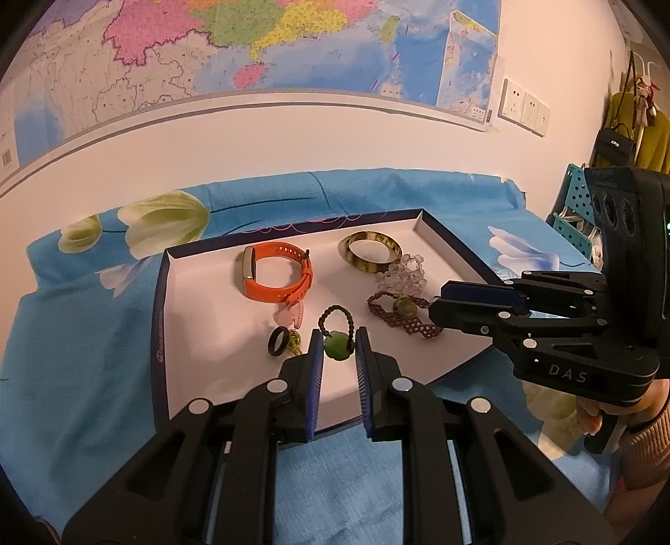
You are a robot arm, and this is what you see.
Relative to the camera, is point (171, 113) farther off than point (436, 114)? Answer in JSON. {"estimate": false}
Which one's further back, point (500, 387) or point (170, 184)? Answer in JSON. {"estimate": "point (170, 184)"}
Please identify which of point (397, 308) and point (360, 158) is nearest the camera. Answer in JSON. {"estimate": "point (397, 308)"}
Report the depth value at point (382, 116). I need it in millimetres. Answer in JSON. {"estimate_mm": 309}
Next, the distance between point (500, 387) and point (170, 184). I need it in millimetres. Answer in JSON. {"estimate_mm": 404}
